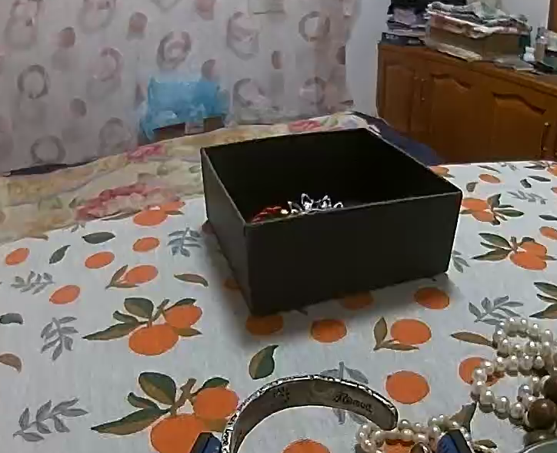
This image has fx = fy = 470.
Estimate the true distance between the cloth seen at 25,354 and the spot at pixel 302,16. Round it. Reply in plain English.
In the real scene, the cloth seen at 25,354 and the spot at pixel 302,16 are separated by 2.1 m, point to point.
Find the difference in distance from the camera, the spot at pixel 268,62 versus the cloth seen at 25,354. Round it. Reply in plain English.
Relative to the cloth seen at 25,354, the spot at pixel 268,62 is further back by 1.9 m.
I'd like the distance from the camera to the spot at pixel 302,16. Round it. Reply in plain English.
The spot at pixel 302,16 lies at roughly 2.1 m from the camera.
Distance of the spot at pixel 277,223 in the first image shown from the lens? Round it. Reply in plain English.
Measured from the camera, the spot at pixel 277,223 in the first image shown is 0.2 m away.
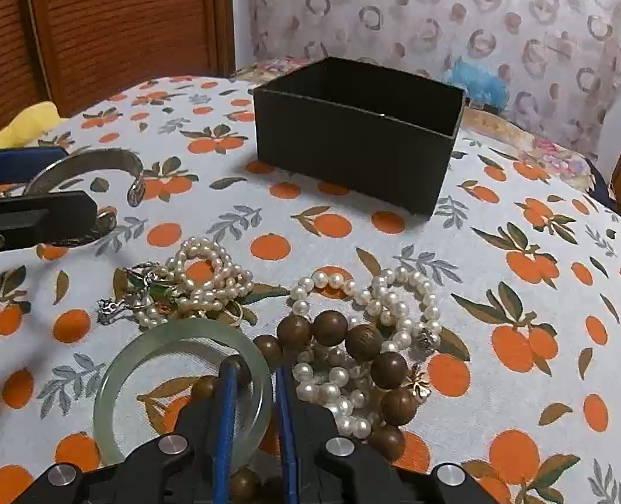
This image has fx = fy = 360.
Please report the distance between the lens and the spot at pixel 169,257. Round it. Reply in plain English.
Seen from the camera, the spot at pixel 169,257 lies at a depth of 0.2 m.
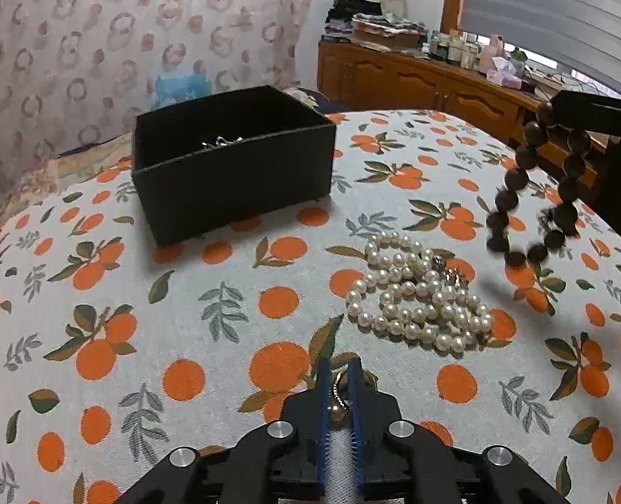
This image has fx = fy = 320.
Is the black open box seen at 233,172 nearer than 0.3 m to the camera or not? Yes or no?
Yes.
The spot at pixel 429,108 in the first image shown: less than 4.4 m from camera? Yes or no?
Yes.
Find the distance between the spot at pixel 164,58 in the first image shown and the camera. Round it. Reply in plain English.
The depth of the spot at pixel 164,58 in the first image shown is 2.0 m.
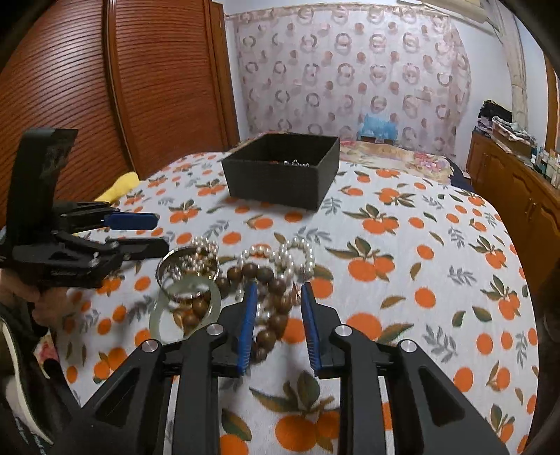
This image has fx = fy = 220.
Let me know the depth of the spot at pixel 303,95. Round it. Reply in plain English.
The depth at the spot at pixel 303,95 is 1.8 m.
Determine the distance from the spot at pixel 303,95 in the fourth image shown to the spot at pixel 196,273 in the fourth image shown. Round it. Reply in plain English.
The estimated distance from the spot at pixel 196,273 in the fourth image shown to the spot at pixel 303,95 in the fourth image shown is 2.2 m.
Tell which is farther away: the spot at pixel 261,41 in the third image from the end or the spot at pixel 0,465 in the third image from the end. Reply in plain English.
Measured from the camera, the farther of the spot at pixel 261,41 in the third image from the end and the spot at pixel 0,465 in the third image from the end is the spot at pixel 261,41 in the third image from the end.
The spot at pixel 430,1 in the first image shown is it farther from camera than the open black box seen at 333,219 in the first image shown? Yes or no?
Yes.
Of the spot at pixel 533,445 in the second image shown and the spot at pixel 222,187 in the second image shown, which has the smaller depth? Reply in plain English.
Of the spot at pixel 533,445 in the second image shown and the spot at pixel 222,187 in the second image shown, the lower depth value goes to the spot at pixel 533,445 in the second image shown.
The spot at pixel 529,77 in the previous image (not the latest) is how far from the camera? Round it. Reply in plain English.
The spot at pixel 529,77 in the previous image (not the latest) appears at a camera distance of 1.1 m.
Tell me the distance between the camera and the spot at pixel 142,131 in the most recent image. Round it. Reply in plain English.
The camera is separated from the spot at pixel 142,131 in the most recent image by 0.8 m.
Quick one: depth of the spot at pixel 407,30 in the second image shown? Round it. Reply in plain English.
The distance between the lens and the spot at pixel 407,30 in the second image shown is 1.7 m.
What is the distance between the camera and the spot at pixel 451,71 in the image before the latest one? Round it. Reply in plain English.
The spot at pixel 451,71 in the image before the latest one is at a depth of 1.2 m.
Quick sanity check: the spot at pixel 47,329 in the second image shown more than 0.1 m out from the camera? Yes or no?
Yes.
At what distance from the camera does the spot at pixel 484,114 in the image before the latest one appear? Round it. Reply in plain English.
The distance from the camera to the spot at pixel 484,114 in the image before the latest one is 1.1 m.
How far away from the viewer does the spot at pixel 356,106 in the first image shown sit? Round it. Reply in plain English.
Looking through the camera, the spot at pixel 356,106 in the first image shown is about 2.4 m away.
